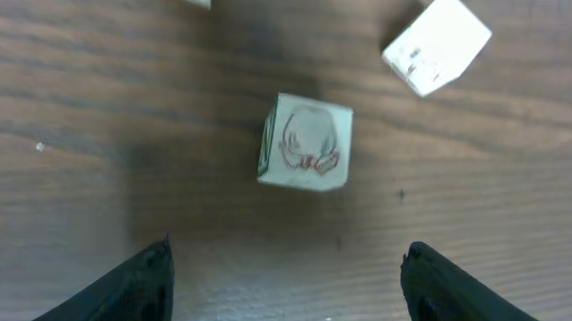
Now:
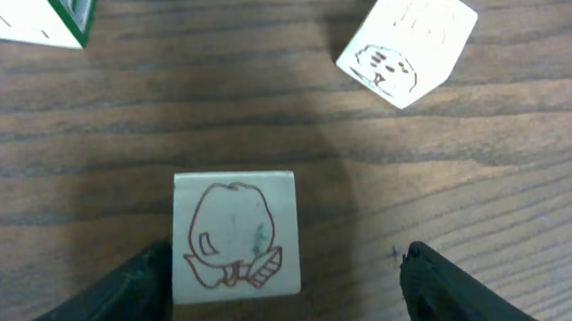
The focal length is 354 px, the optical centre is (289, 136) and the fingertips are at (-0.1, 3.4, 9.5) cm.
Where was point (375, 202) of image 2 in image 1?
[392, 155]
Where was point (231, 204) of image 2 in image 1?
[311, 119]
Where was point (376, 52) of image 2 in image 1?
[414, 48]
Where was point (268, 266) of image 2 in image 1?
[329, 162]
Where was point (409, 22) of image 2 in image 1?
[442, 31]
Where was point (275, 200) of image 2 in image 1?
[339, 123]
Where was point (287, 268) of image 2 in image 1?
[339, 166]
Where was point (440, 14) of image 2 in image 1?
[463, 30]
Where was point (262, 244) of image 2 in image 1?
[326, 148]
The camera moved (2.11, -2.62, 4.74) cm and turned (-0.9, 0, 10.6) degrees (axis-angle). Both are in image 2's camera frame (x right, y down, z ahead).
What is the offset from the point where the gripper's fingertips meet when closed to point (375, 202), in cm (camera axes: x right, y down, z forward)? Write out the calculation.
Match in image 1: (392, 155)
Lens distortion: small
With the camera's turn undone = (392, 155) rotated by (0.9, 0, -10.6) degrees = (393, 130)
Disparity in y = 130 - 202 = -72 px
Pixels from centre = 130 - 136 = -6 px
Depth = (focal length * move down - pixels from centre * move ahead) / disparity = (354 * (-2.62) - (-6) * 4.74) / (-72) = (-927.48 - (-28.44)) / (-72) = -899.04 / (-72) = 12.5 cm
Right of the camera = (x - centre x) * depth / focal length = (375 - 289) * 12.5 / 354 = 3.0 cm
Down from the camera = (y - centre y) * depth / focal length = (202 - 136) * 12.5 / 354 = 2.3 cm
Offset = (right, down, depth) - fingertips = (3.0, 2.3, 12.5) - (-0.1, 3.4, 9.5) = (3.1, -1.1, 3.0) cm
Would closing now pinch that exact spot? no
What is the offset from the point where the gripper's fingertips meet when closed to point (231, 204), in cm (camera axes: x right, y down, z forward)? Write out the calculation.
Match in image 1: (311, 119)
Lens distortion: small
With the camera's turn undone = (311, 119) rotated by (0.9, 0, -10.6) degrees = (307, 110)
Disparity in y = 110 - 204 = -94 px
Pixels from centre = 110 - 136 = -26 px
Depth = (focal length * move down - pixels from centre * move ahead) / disparity = (354 * (-2.62) - (-26) * 4.74) / (-94) = (-927.48 - (-123.24)) / (-94) = -804.24 / (-94) = 8.6 cm
Right of the camera = (x - centre x) * depth / focal length = (231 - 289) * 8.6 / 354 = -1.4 cm
Down from the camera = (y - centre y) * depth / focal length = (204 - 136) * 8.6 / 354 = 1.7 cm
Offset = (right, down, depth) - fingertips = (-1.4, 1.7, 8.6) - (-0.1, 3.4, 9.5) = (-1.3, -1.7, -0.9) cm
Would closing now pinch that exact spot? no
